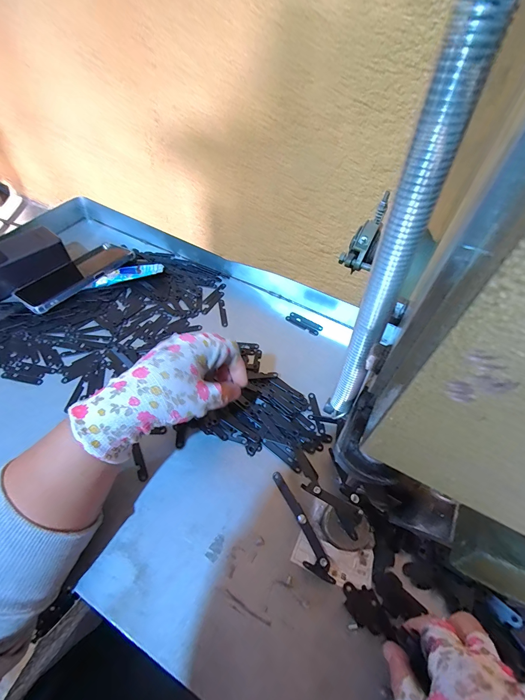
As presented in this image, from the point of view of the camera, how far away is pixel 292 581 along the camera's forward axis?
27.0 cm

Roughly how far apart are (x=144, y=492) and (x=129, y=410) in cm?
11.1

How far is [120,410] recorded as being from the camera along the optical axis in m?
0.24

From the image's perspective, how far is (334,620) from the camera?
254mm

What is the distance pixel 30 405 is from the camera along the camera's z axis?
0.36 m

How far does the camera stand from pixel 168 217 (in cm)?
150.7

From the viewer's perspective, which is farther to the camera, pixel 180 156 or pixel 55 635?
pixel 180 156

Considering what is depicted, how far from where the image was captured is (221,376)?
326mm

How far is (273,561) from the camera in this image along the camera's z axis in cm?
27.8

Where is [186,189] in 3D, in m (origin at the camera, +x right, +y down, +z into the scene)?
(-0.326, -0.686, 1.358)

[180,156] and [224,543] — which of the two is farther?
[180,156]

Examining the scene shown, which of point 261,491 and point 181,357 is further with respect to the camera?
point 261,491

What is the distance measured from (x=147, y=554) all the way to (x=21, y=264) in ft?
1.38

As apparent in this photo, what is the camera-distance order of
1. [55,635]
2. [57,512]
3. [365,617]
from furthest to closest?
1. [55,635]
2. [365,617]
3. [57,512]

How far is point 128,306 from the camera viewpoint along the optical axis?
45.6cm

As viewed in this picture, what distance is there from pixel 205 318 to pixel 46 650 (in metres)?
0.42

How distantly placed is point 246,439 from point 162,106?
133.8 cm

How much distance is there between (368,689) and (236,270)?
0.47m

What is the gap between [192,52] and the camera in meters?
1.07

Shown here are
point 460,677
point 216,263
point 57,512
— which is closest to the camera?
point 460,677

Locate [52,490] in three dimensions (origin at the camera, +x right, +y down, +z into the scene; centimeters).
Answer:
(-15.0, 10.0, 22.7)

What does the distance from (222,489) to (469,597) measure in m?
0.23

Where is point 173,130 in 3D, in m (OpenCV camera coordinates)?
(-0.344, -0.845, 1.228)
